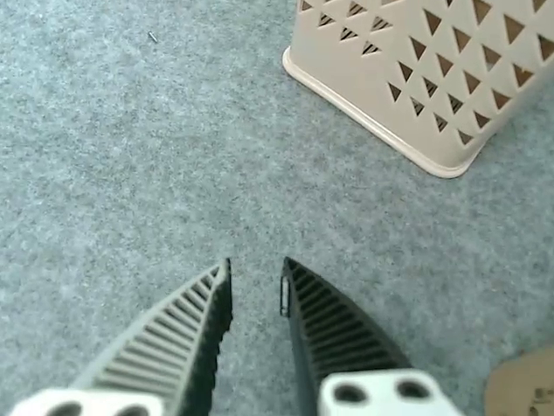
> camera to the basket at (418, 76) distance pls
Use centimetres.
Depth: 22.0 centimetres.
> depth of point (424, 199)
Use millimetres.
Estimated at 244 millimetres.
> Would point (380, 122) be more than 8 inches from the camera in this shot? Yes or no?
yes
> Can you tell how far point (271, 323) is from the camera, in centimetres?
It's about 20.0 centimetres away.
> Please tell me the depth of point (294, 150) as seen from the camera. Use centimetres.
Around 25.0 centimetres.
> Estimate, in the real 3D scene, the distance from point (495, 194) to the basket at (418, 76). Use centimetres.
It's about 9.3 centimetres.
